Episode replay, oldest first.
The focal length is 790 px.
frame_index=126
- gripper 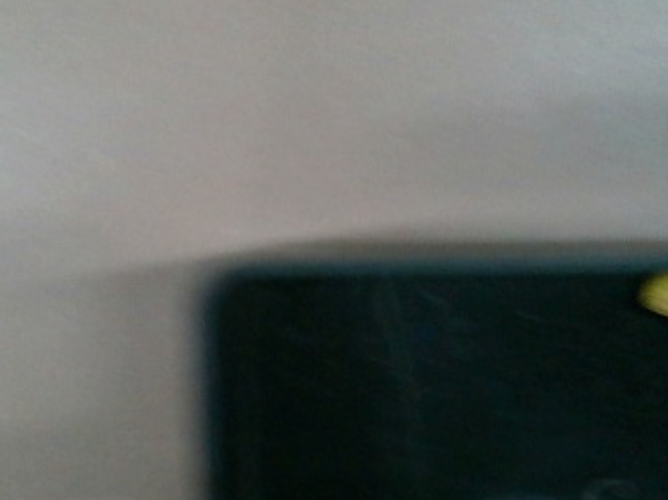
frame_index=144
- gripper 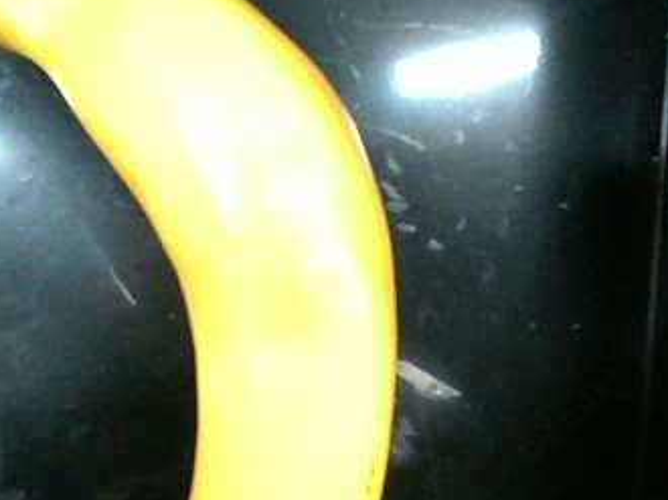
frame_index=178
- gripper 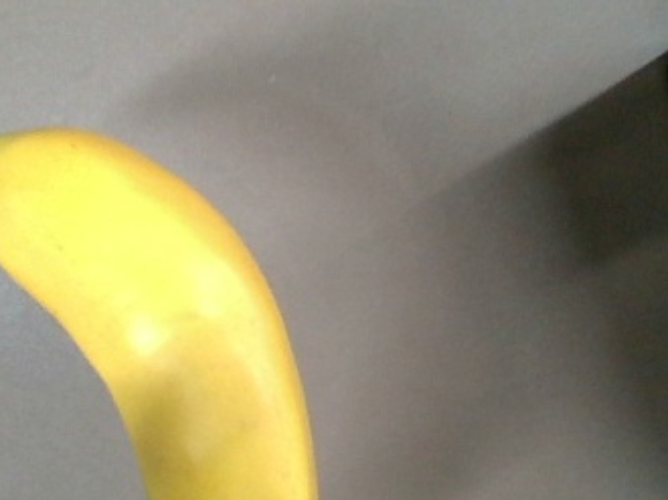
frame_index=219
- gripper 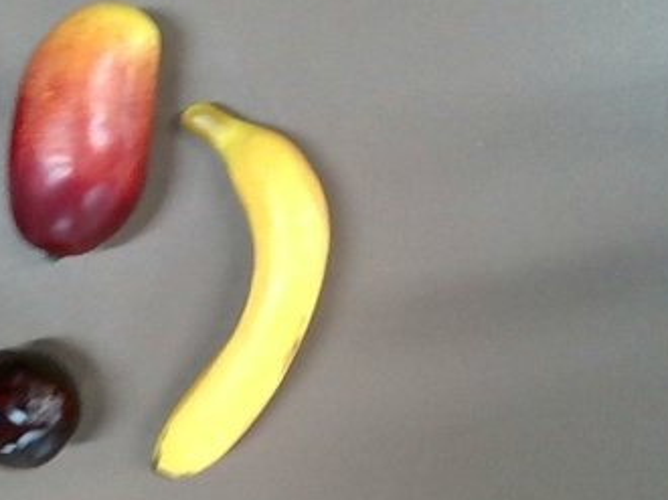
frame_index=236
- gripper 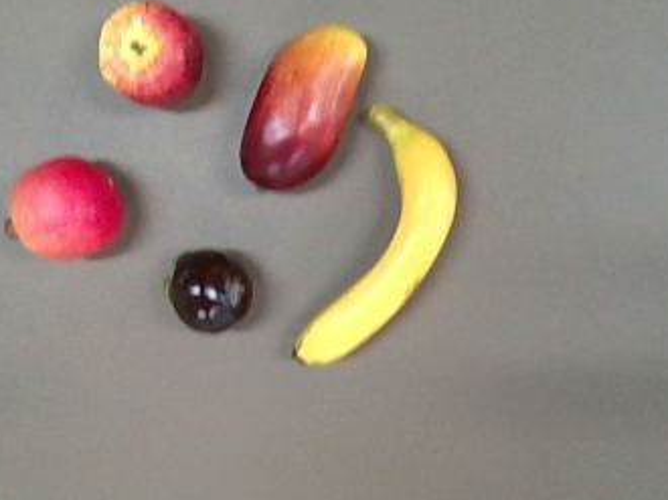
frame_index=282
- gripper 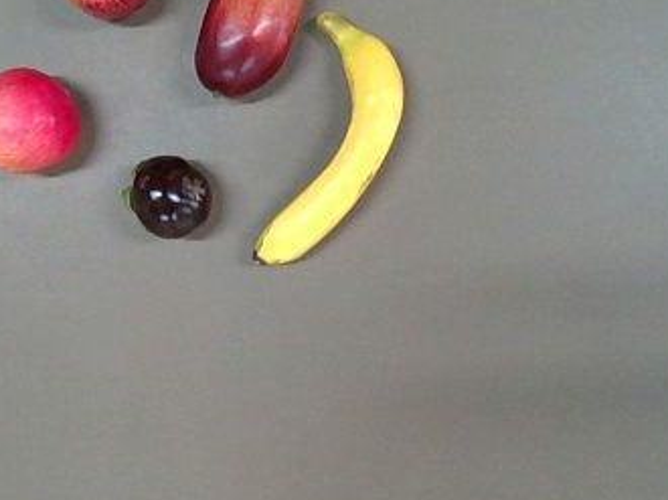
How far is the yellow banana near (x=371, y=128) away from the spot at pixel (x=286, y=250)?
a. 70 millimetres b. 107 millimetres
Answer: b.
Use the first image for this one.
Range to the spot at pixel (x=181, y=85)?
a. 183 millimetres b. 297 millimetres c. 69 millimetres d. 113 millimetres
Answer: b.
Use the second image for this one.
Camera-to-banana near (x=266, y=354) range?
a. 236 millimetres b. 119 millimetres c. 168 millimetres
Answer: b.
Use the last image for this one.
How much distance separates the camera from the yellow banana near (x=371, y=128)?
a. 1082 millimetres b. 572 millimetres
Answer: b.
